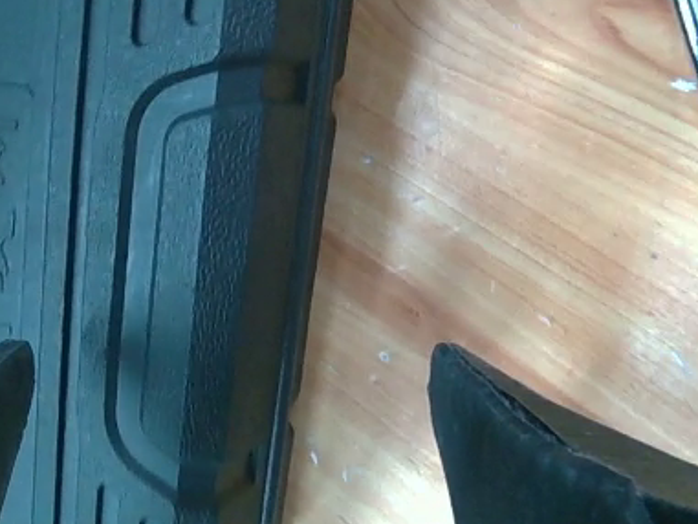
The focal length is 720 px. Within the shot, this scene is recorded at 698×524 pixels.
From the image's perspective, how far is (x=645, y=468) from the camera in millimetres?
89

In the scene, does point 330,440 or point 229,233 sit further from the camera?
point 330,440

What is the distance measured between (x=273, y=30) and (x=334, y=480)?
139mm

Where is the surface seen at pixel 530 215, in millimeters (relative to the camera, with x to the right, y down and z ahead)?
(46, -12, 193)

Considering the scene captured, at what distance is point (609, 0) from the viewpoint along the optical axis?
7.10 inches

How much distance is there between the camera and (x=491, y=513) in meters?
0.11

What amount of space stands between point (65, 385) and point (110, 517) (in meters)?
0.03

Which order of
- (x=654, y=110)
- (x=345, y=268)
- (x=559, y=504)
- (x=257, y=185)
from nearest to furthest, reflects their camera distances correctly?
(x=559, y=504), (x=257, y=185), (x=654, y=110), (x=345, y=268)

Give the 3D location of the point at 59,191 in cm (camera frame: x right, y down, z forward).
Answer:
(-6.5, -1.6, 15.4)

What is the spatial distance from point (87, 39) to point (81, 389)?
0.08 meters

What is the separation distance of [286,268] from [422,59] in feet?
0.23

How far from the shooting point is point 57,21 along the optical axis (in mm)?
148

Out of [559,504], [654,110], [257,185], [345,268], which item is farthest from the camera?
[345,268]

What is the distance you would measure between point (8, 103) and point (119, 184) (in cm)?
3.5

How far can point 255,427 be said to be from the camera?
16.9cm

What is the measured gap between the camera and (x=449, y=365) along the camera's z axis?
0.453ft

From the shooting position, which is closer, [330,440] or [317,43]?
[317,43]

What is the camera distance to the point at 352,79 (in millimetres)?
199

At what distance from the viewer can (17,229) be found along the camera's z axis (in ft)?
0.52

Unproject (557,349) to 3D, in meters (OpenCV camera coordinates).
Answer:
(0.054, 0.023, 0.196)

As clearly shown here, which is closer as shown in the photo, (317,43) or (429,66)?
(317,43)

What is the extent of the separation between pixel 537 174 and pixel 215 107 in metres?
0.09

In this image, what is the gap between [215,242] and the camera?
0.14 m
